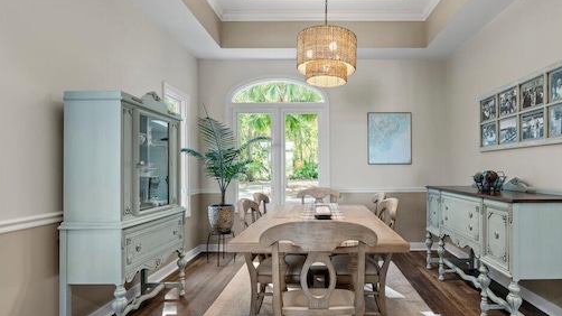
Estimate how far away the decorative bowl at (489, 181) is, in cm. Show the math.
Edge pixels: (472, 178), (506, 178)
Actual span ≈ 29.0 cm
Apparent span = 506 - 472 = 34 px
Focal length ≈ 340 px
Depth = focal length · actual span / apparent span = 340 · 29.0 / 34 = 290.0 cm
